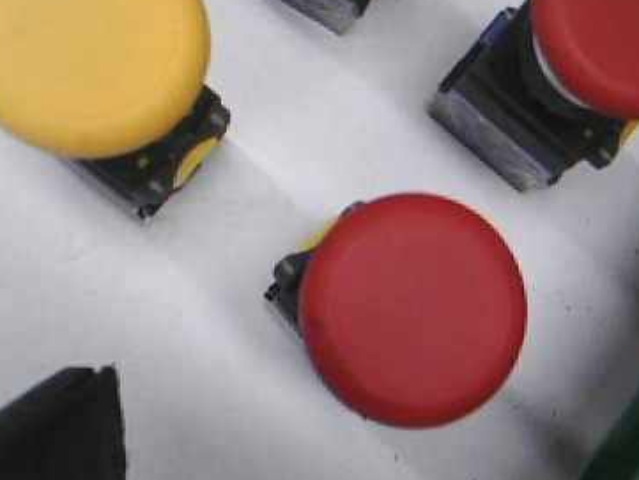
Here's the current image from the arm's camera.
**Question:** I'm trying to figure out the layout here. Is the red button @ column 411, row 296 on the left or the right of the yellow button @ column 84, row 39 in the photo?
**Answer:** Right

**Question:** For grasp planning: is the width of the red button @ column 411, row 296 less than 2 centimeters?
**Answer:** No

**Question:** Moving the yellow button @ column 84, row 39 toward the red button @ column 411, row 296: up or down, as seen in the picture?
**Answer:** Down

